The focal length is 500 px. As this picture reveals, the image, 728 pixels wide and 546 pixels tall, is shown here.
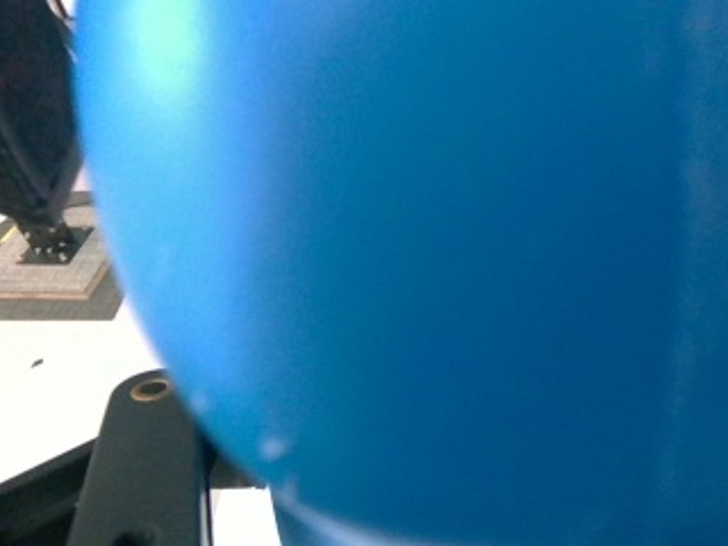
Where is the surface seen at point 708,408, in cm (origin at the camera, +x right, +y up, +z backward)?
(3.3, -1.3, -4.7)

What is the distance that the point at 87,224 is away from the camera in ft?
5.214

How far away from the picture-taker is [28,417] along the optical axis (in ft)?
3.622

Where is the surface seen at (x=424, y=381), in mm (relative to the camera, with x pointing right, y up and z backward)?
(6, -11, -49)

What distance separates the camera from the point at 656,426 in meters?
0.048

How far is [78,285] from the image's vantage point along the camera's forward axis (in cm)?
139.5

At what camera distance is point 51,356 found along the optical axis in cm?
122.9

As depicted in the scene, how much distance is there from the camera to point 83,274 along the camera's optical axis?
56.15 inches

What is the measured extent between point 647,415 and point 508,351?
0.58 inches

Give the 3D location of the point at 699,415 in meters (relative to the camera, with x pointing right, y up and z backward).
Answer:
(0.032, -0.014, -0.048)

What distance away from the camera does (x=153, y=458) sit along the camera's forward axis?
7.0cm

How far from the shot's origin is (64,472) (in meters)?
0.074

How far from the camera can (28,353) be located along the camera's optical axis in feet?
4.056
